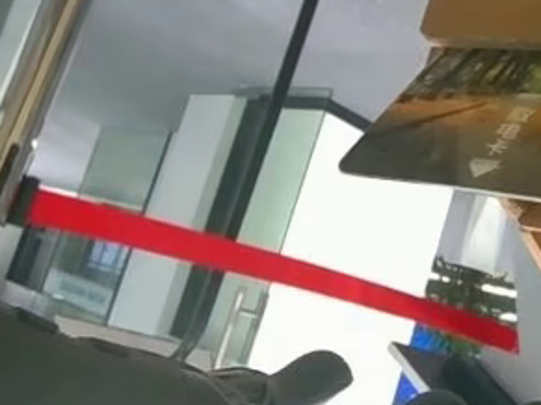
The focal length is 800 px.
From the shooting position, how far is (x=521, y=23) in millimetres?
121

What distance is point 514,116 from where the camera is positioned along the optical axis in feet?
0.37

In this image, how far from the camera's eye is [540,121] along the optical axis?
109 mm

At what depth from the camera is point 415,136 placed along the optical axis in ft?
0.40

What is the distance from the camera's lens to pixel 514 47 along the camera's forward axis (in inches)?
4.84
